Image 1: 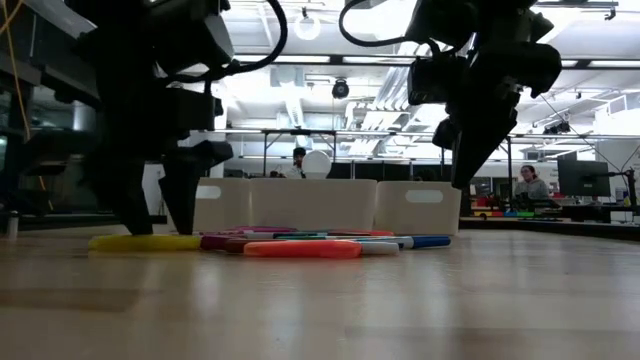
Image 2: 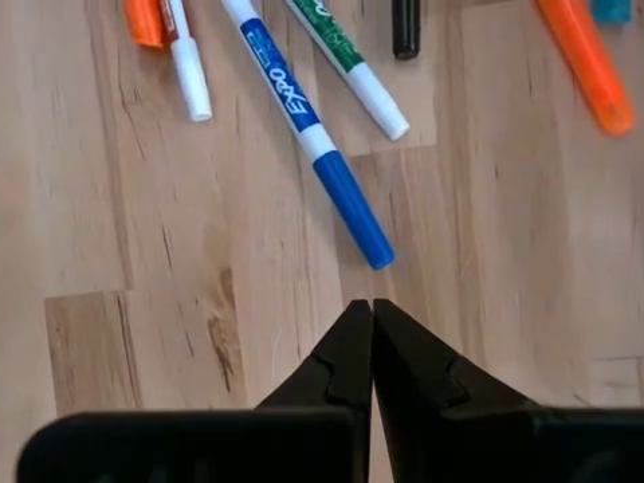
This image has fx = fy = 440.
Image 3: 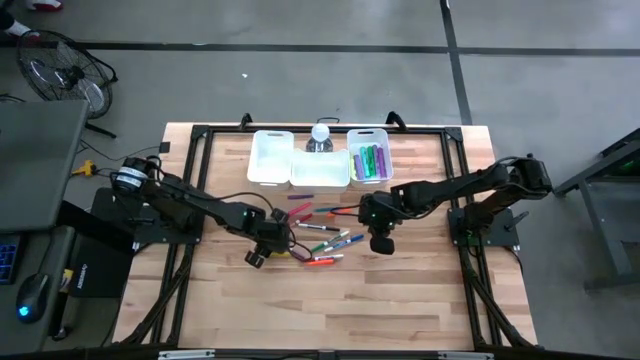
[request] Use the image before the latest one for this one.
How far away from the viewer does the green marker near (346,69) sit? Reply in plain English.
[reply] The green marker near (346,69) is at a depth of 16.3cm.
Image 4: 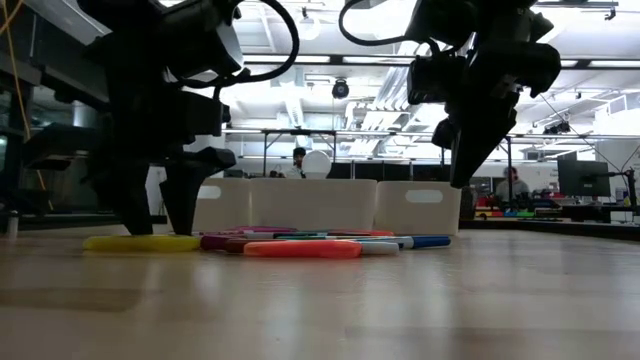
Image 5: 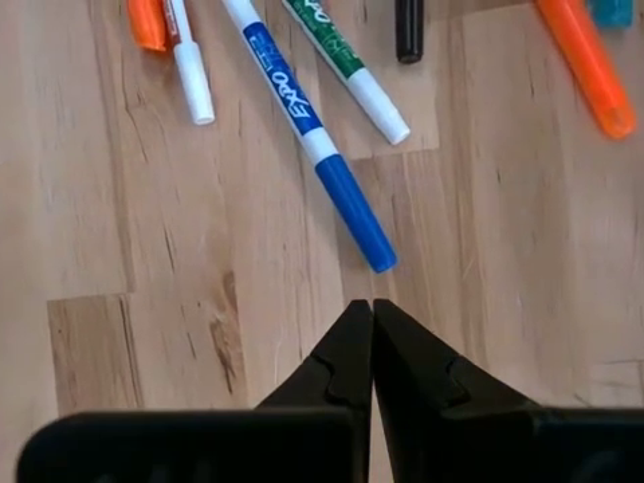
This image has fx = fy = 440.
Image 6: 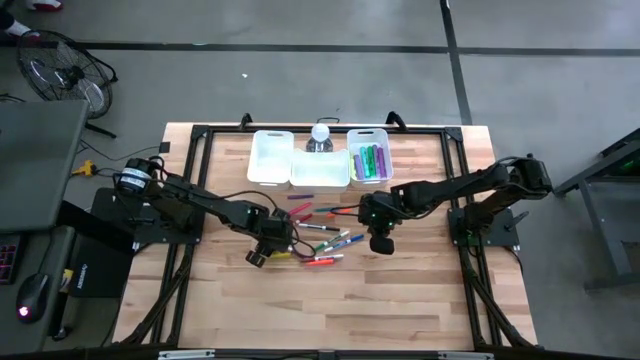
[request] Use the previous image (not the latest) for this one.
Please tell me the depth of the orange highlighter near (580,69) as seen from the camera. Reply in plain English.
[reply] From the lens, the orange highlighter near (580,69) is about 15.2cm away.
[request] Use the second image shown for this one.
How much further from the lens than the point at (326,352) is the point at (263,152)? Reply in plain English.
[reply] The camera's distance to the point at (263,152) is greater than its distance to the point at (326,352) by 10.2cm.
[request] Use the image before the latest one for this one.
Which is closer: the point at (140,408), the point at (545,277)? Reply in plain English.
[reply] For the point at (140,408) versus the point at (545,277), closer to the camera is the point at (545,277).
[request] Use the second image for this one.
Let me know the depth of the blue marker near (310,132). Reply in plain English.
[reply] Measured from the camera, the blue marker near (310,132) is 16.3cm away.
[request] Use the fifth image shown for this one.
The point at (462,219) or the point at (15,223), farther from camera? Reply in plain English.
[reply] Between the point at (462,219) and the point at (15,223), the one lying at greater depth is the point at (15,223).
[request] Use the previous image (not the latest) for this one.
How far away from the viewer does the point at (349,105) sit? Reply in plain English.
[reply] From where the picture was taken, the point at (349,105) is about 17.2cm away.
